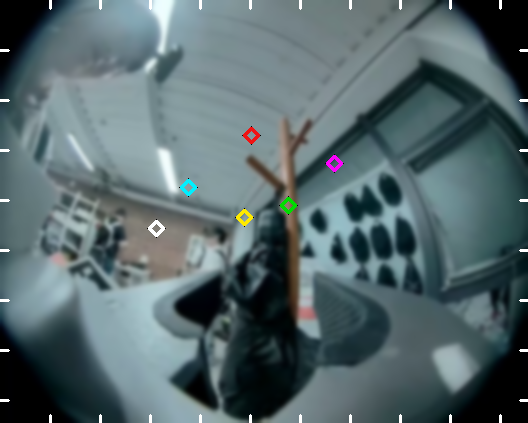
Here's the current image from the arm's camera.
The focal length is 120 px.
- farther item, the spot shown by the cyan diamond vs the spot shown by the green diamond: spot shown by the cyan diamond
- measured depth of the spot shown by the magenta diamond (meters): 1.31
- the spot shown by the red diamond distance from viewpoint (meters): 1.56
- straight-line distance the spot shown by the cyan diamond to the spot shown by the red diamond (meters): 2.04
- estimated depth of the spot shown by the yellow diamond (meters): 2.96
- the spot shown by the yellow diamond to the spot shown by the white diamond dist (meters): 2.43
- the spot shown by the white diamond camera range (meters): 2.71
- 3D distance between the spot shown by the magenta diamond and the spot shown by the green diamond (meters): 1.47
